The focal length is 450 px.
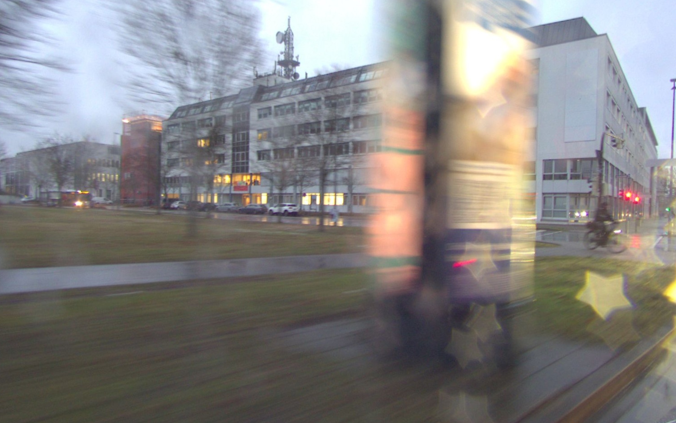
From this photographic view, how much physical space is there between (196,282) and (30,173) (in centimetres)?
6937

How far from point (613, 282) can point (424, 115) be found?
6179 millimetres

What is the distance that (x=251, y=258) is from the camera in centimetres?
1030

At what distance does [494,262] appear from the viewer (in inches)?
424

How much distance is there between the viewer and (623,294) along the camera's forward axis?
740 cm

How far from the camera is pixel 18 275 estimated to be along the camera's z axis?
6865 mm

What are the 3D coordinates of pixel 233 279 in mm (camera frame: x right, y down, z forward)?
(-1777, 1109, 7459)

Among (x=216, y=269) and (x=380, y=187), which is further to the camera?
(x=216, y=269)

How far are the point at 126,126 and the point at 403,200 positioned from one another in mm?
14188

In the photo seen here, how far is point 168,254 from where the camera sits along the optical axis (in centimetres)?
996

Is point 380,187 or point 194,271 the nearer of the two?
point 380,187

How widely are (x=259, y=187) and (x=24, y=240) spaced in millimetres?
63725

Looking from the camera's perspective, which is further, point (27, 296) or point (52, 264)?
point (52, 264)

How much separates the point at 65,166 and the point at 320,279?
56663mm

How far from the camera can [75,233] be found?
17.1m

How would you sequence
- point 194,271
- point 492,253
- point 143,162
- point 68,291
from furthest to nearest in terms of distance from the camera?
point 143,162
point 492,253
point 194,271
point 68,291

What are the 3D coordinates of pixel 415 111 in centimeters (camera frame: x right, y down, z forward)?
(71, -88, 418)

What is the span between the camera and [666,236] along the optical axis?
1161 inches

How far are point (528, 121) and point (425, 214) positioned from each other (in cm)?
5252

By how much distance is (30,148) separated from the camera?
2430 inches

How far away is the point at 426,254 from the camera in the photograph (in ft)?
13.3

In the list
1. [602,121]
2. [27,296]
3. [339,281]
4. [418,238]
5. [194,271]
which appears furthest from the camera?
[602,121]

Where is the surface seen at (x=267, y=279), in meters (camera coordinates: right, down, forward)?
(-1.21, 1.12, 7.55)
